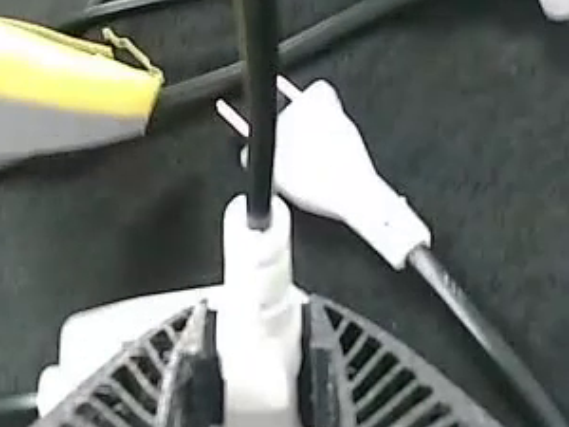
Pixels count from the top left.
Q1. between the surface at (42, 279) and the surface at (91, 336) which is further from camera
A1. the surface at (42, 279)

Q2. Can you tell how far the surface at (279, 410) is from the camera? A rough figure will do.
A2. 5 inches

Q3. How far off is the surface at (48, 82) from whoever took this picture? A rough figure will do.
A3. 6 inches

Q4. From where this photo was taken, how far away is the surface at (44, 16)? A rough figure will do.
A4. 9 inches

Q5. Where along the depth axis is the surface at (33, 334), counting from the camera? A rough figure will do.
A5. 8 inches

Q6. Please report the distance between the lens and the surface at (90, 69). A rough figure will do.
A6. 6 inches

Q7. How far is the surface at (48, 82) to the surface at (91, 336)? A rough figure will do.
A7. 2 inches

